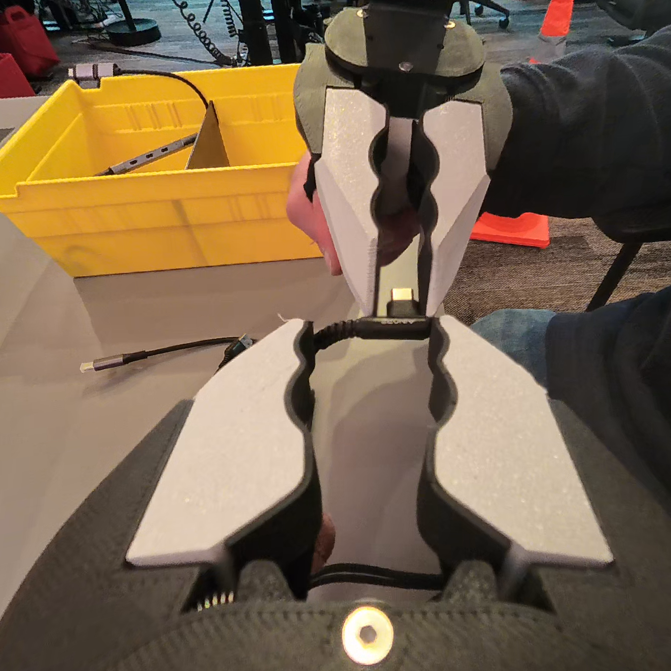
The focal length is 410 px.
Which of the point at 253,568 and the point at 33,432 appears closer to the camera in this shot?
the point at 253,568

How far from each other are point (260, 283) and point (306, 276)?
0.142 feet

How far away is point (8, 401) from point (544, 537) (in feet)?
1.285

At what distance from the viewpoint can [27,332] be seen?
37.8 cm

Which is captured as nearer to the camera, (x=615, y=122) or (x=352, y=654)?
(x=352, y=654)

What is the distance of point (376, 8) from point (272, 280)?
9.27 inches

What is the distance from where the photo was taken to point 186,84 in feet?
1.542

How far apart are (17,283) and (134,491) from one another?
44.7 centimetres

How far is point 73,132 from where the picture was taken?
45.8cm

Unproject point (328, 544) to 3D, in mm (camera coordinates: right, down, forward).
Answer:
(-3, 112, 211)

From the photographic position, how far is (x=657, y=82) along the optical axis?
257 millimetres

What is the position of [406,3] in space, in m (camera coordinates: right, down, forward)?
(0.034, -0.155, 0.196)

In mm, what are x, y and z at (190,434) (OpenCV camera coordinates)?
(-29, 21, 85)

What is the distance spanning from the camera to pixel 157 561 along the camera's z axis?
0.204ft

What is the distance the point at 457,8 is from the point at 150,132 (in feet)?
12.810

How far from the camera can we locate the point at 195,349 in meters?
0.348

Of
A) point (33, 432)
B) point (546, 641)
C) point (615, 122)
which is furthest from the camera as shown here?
point (33, 432)

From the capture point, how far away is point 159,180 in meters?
0.333

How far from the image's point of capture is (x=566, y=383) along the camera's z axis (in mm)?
305

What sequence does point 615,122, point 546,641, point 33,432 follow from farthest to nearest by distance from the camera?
point 33,432, point 615,122, point 546,641

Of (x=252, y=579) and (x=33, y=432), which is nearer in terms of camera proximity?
(x=252, y=579)

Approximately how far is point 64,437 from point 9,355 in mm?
110

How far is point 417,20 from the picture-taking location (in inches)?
7.55
